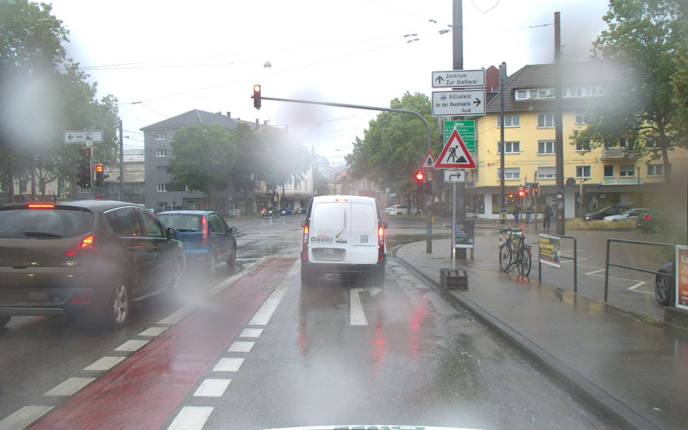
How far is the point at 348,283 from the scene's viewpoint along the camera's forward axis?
37.4ft

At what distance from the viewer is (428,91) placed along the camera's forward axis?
19.1m

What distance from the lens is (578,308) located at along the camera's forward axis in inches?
347

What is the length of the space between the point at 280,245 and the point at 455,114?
32.1 feet

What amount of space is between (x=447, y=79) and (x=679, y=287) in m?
12.3

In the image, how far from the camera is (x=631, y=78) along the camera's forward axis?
1491 inches

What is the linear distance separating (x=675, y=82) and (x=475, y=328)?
21.5m

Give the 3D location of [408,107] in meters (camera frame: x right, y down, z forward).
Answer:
(1.97, -3.29, 19.24)

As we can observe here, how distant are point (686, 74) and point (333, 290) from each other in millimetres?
19203

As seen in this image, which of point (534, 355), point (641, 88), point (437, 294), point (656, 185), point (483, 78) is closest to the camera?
point (534, 355)

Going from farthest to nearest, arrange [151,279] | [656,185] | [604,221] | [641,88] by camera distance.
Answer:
[656,185], [604,221], [641,88], [151,279]

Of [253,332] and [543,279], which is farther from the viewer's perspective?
[543,279]

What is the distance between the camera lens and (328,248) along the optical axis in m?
11.4

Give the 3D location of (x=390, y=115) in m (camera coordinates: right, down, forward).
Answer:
(1.34, -3.02, 19.21)

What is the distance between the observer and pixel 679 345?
647 centimetres

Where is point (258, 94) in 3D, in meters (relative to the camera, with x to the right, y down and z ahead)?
(-3.49, -4.26, 22.06)

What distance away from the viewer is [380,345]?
1123 cm

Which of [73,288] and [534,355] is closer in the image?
[534,355]

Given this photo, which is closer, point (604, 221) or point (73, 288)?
point (73, 288)

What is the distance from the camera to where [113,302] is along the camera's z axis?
272 inches

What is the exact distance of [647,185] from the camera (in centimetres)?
6061

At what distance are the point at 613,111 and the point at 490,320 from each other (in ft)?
120

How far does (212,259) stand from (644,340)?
9.05 metres
